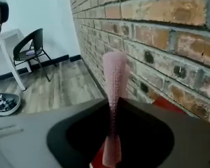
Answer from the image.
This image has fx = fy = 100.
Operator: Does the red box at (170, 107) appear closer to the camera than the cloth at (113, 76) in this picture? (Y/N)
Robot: N
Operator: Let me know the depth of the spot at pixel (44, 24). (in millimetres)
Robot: 1316 mm
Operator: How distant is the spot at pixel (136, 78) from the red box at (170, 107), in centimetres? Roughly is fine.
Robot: 17 cm
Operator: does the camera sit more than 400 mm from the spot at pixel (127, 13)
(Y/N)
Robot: N
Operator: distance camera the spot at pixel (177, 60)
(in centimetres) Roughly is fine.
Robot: 17 cm
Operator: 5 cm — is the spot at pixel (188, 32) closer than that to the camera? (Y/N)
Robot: N
